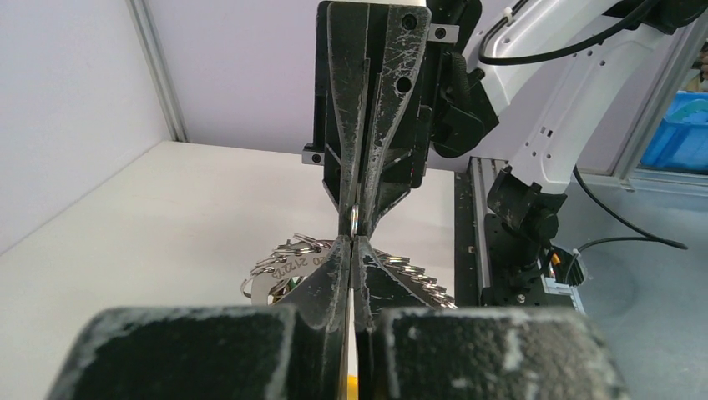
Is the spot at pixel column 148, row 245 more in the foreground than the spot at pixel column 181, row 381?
No

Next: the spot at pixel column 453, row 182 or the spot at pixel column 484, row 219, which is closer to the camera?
The spot at pixel column 484, row 219

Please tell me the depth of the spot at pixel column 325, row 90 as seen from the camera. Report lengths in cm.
20.7 cm

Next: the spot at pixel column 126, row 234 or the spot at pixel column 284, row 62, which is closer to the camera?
The spot at pixel column 126, row 234

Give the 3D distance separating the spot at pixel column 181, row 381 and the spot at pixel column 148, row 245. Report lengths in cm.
64.0 cm

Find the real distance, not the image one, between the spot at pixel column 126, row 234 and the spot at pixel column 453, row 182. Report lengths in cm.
60.7 cm

